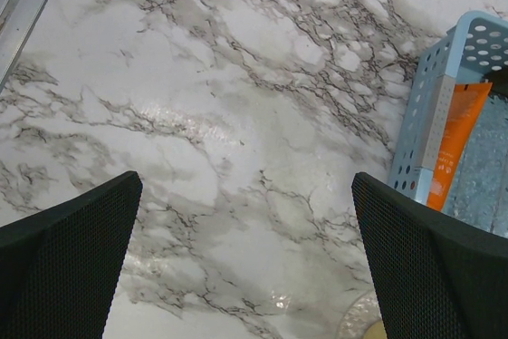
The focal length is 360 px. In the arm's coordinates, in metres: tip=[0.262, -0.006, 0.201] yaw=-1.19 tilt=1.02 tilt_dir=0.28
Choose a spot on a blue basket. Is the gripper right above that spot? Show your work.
Blue basket: pixel (483, 44)
Spot straight below the gripper: (223, 184)
Gap right in the image ≈ 0.240 m
Gap up in the image ≈ 0.130 m
Image right, in the arm's axes = (cos(yaw), sin(yaw)) = (cos(-1.19), sin(-1.19)) = (0.372, -0.928)
Image up, in the arm's axes = (-sin(yaw), cos(yaw)) = (0.928, 0.372)
Move = gap right × image right + gap up × image up = 0.240 × (0.372, -0.928) + 0.130 × (0.928, 0.372) = (0.210, -0.174) m
Goal = tip + move = (0.262, -0.006) + (0.210, -0.174) = (0.472, -0.180) m
Distance to move = √(0.210² + (-0.174)²) = 0.273 m
Lined up (within 0.02 m)? 0.273 ≥ 0.02, so no
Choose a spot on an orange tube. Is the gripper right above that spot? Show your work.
Orange tube: pixel (469, 99)
Spot straight below the gripper: (223, 184)
Gap right in the image ≈ 0.224 m
Gap up in the image ≈ 0.077 m
Image right, in the arm's axes = (cos(yaw), sin(yaw)) = (cos(-1.19), sin(-1.19)) = (0.372, -0.928)
Image up, in the arm's axes = (-sin(yaw), cos(yaw)) = (0.928, 0.372)
Move = gap right × image right + gap up × image up = 0.224 × (0.372, -0.928) + 0.077 × (0.928, 0.372) = (0.155, -0.179) m
Goal = tip + move = (0.262, -0.006) + (0.155, -0.179) = (0.417, -0.185) m
Distance to move = √(0.155² + (-0.179)²) = 0.237 m
Lined up (within 0.02 m)? 0.237 ≥ 0.02, so no
